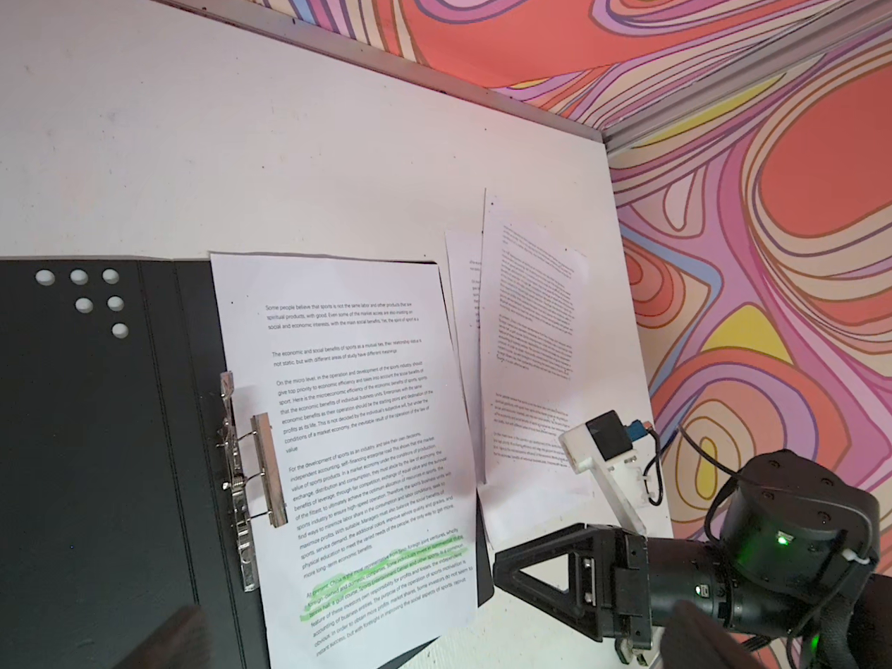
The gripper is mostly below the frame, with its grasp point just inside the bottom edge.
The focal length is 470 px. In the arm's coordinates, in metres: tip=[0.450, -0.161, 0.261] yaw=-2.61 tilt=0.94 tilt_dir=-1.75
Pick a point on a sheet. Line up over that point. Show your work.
Sheet: pixel (338, 348)
Going straight down, the gripper lands at: (139, 528)
Offset right in the image ≈ 0.125 m
Offset up in the image ≈ 0.117 m
Image right, in the arm's axes = (cos(yaw), sin(yaw)) = (cos(-2.61), sin(-2.61)) = (-0.862, -0.507)
Image up, in the arm's axes = (-sin(yaw), cos(yaw)) = (0.507, -0.862)
Move = offset right × image right + offset up × image up = 0.125 × (-0.862, -0.507) + 0.117 × (0.507, -0.862) = (-0.048, -0.164) m
Goal = tip + move = (0.450, -0.161) + (-0.048, -0.164) = (0.402, -0.325) m
Distance to move = √((-0.048)² + (-0.164)²) = 0.171 m
Lined up before moving (within 0.02 m)? 0.171 ≥ 0.02, so no
